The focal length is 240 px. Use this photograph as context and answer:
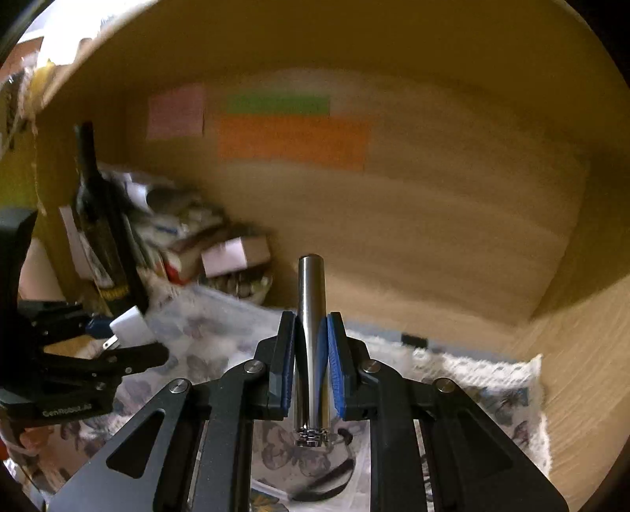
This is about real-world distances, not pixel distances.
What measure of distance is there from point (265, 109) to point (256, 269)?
8.55 inches

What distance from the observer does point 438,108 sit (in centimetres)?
19.8

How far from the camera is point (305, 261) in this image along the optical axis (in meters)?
0.13

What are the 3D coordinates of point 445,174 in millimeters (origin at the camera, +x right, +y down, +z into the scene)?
(155, -98, 232)

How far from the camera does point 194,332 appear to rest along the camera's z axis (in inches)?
11.32

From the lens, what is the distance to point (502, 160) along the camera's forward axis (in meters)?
0.19

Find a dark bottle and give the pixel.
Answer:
[99,221]

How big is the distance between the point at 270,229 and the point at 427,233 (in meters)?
0.21

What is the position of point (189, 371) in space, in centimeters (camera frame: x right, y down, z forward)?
(-14.0, 12.9, 23.8)

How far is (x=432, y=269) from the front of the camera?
291 millimetres

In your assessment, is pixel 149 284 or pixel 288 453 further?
pixel 149 284

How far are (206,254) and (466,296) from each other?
366 millimetres

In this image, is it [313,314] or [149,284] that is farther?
[149,284]

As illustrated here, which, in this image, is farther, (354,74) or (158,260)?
(158,260)

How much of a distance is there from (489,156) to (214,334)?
0.40 meters

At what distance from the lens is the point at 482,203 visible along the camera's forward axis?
22.9 cm

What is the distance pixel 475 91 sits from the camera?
0.17 m

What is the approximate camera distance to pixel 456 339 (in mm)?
321

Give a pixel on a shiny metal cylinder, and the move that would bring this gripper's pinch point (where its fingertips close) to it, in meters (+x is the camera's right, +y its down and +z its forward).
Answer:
(311, 315), offset (0.000, -0.011, -0.019)
